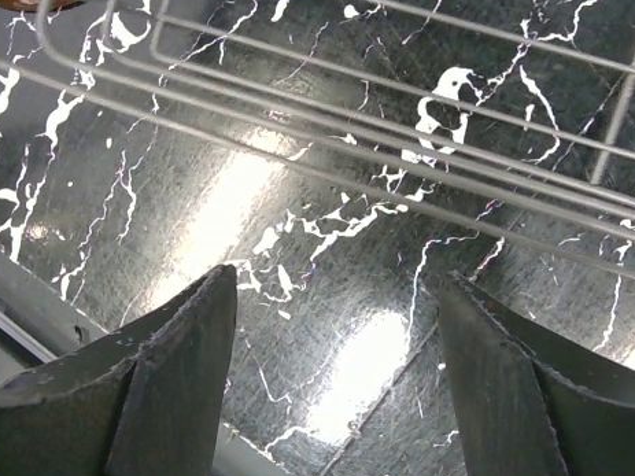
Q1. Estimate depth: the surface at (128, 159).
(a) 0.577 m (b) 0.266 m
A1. b

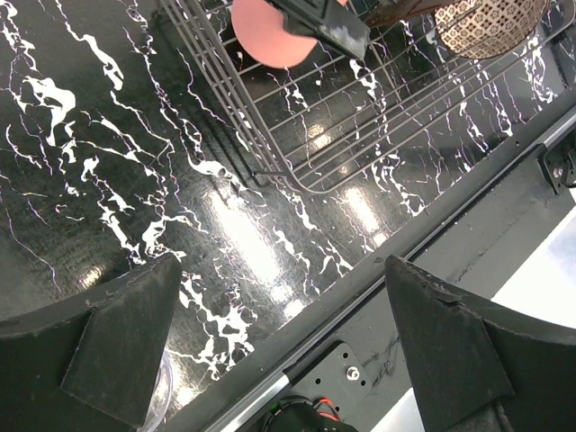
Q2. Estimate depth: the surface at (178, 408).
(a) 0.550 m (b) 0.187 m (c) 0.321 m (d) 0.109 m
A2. c

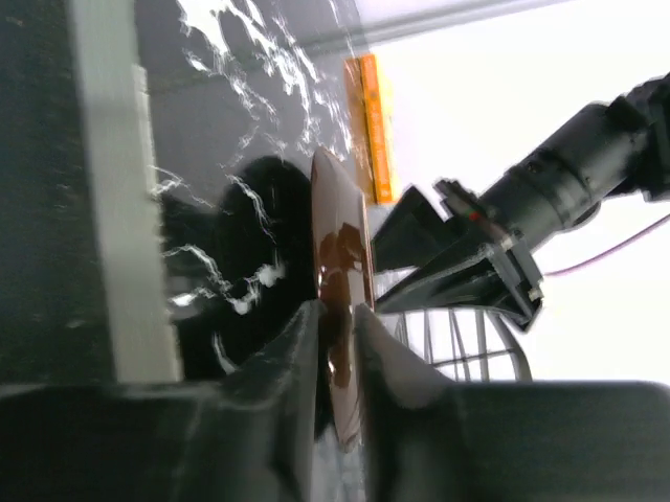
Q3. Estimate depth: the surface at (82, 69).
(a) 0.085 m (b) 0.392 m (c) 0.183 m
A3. a

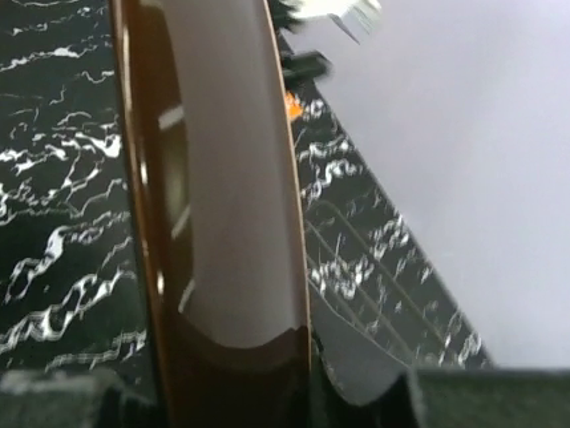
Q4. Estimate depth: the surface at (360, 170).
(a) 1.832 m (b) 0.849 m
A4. b

